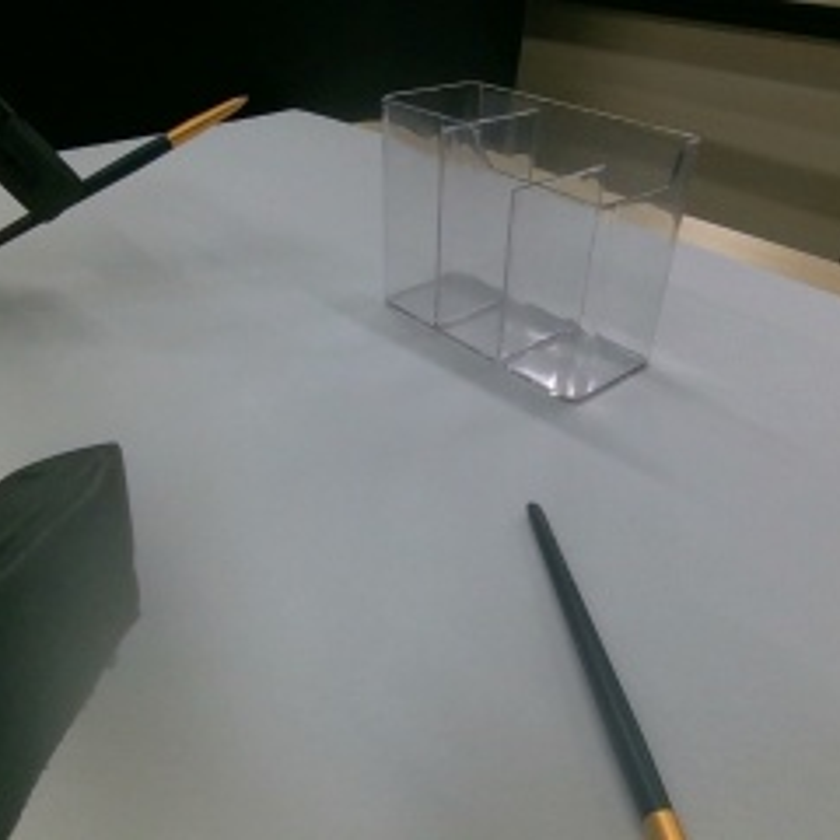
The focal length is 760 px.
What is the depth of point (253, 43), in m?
0.967
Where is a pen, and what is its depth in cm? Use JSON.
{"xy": [638, 768], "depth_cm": 17.9}
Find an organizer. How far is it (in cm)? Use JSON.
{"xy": [540, 309], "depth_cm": 30.7}
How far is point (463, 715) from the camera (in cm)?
19.6
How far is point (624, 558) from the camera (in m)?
0.244
